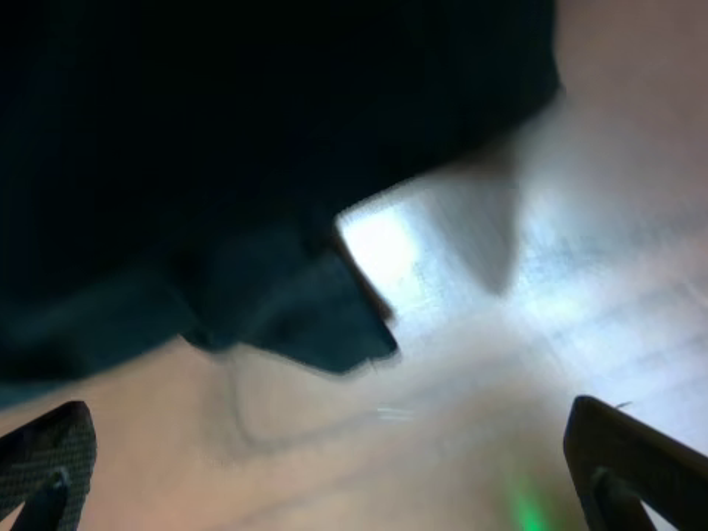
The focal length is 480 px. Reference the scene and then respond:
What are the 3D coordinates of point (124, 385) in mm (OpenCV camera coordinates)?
(-65, 34, 132)

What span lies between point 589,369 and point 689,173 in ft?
0.181

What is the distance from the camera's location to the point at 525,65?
82 mm

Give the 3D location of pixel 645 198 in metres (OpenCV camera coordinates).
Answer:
(0.059, -0.014, 0.101)

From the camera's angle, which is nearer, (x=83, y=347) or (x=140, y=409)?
(x=83, y=347)

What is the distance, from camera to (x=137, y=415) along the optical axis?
0.139m

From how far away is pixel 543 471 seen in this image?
15.4 centimetres

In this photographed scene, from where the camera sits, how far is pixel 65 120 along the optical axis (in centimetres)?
8.2

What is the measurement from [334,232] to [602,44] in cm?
5.9

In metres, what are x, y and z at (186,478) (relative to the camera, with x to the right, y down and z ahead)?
(-0.056, 0.071, 0.157)

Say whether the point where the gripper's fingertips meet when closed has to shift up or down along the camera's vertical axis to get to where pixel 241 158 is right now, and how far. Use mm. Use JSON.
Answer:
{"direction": "up", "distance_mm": 54}

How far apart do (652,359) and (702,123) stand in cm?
6.2

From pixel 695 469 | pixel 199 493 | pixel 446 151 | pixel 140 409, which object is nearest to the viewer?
pixel 695 469

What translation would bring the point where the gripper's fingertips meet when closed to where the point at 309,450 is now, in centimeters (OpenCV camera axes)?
(-0.8, 2.3, 5.3)

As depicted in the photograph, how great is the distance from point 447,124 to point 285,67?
3.0cm

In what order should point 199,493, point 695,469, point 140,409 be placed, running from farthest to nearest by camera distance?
point 199,493 > point 140,409 > point 695,469

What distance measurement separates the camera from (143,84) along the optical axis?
0.080 meters

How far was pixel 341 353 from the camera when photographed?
11.6 cm

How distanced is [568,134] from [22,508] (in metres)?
0.120

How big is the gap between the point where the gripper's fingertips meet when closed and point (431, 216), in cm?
5.1

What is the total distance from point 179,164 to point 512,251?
2.84 inches

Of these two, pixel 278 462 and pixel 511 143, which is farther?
pixel 278 462

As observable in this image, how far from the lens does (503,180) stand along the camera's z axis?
3.86 inches

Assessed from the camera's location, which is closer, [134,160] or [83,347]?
[134,160]

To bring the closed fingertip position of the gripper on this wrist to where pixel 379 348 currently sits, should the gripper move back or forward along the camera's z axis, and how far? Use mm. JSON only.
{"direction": "forward", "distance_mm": 21}

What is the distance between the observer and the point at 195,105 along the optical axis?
0.271ft

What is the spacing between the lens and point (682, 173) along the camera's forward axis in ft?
0.320
